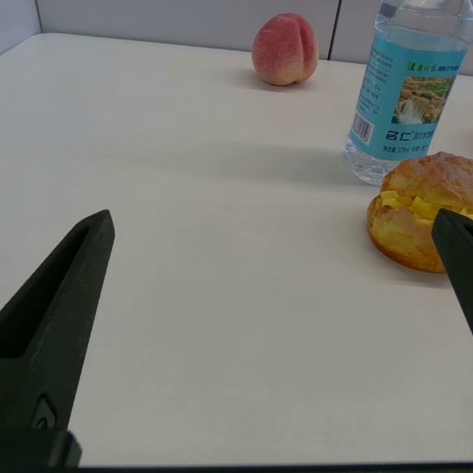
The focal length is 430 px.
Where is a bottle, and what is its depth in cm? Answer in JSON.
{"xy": [426, 28], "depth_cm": 27.5}
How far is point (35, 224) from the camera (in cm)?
27.4
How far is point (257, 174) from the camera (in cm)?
34.4
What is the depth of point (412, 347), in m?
0.222
